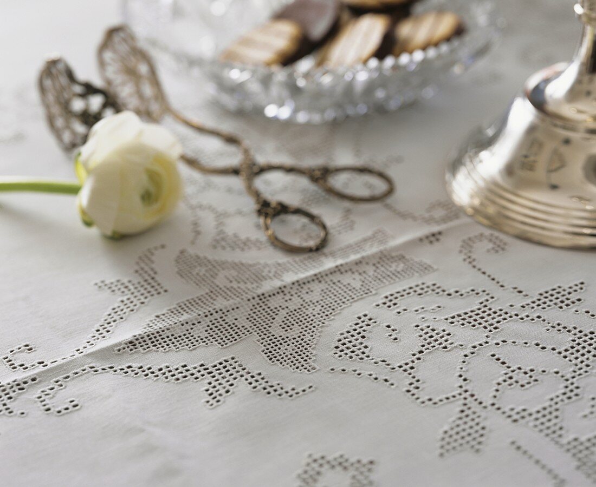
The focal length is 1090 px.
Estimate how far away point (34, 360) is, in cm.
39.3
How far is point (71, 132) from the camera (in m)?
0.49
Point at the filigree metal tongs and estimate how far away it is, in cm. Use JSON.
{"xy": [154, 107], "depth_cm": 51.0}
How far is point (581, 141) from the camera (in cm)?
42.9
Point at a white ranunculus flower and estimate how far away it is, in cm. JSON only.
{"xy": [127, 174], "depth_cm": 41.8}
